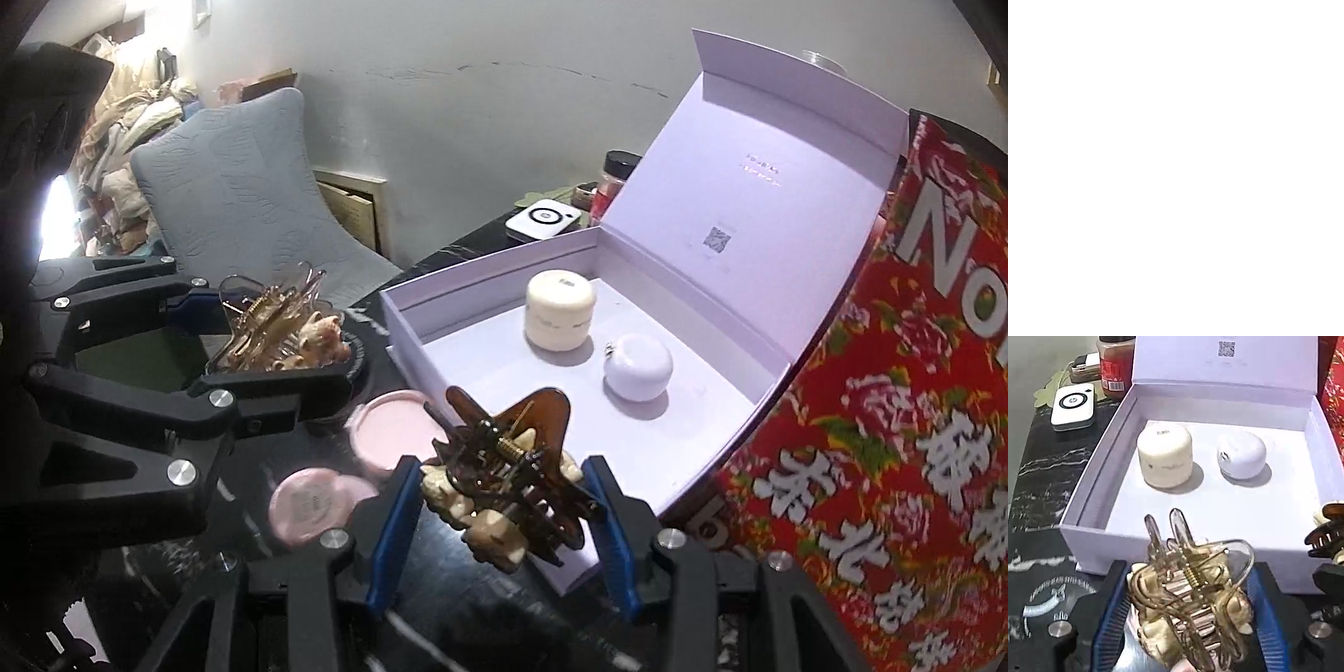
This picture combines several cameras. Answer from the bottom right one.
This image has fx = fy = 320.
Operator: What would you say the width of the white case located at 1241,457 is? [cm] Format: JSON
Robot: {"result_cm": 5}
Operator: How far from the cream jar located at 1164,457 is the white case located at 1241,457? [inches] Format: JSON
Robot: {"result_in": 3}
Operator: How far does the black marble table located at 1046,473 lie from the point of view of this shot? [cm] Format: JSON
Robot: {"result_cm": 34}
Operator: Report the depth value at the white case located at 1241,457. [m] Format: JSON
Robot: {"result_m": 0.30}
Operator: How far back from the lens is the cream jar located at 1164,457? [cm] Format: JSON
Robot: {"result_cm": 29}
